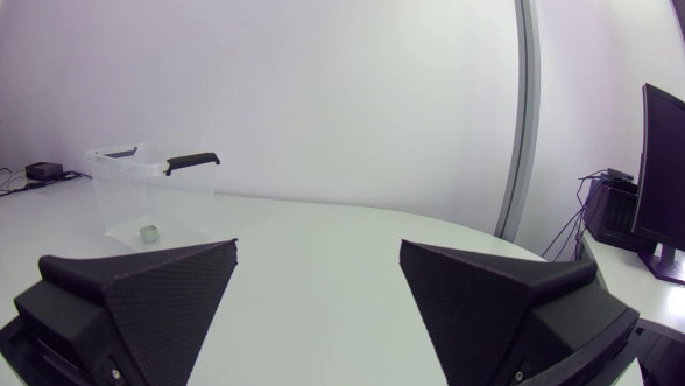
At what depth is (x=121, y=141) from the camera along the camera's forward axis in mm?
684

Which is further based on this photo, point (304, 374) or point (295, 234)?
point (295, 234)

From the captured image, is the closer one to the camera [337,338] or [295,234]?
[337,338]

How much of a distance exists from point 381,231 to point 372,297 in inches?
10.85

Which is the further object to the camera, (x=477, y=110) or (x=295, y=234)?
(x=477, y=110)

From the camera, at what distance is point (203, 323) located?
69mm

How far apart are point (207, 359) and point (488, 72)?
1025 mm

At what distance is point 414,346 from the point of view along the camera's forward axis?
11.41 inches

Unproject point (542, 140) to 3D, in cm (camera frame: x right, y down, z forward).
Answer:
(89.8, -21.5, 91.8)

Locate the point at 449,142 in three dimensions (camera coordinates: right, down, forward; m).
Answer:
(0.351, -0.159, 0.808)

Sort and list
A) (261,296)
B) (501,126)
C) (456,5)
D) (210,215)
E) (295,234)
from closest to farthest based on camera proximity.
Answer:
(261,296), (210,215), (295,234), (456,5), (501,126)

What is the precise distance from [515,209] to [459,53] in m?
0.514

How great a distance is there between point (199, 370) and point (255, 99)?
691 millimetres

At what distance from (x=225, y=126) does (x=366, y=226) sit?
1.644 ft

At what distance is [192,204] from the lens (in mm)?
416

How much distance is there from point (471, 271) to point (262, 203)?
733mm

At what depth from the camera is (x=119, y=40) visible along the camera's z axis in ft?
1.849

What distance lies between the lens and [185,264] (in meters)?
0.063

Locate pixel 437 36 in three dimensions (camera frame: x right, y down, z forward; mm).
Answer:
(311, -486, 696)

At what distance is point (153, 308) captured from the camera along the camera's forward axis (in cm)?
4.8

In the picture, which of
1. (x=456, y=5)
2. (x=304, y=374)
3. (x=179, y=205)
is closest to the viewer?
(x=304, y=374)

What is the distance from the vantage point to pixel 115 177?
12.60 inches

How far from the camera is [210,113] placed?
0.703m
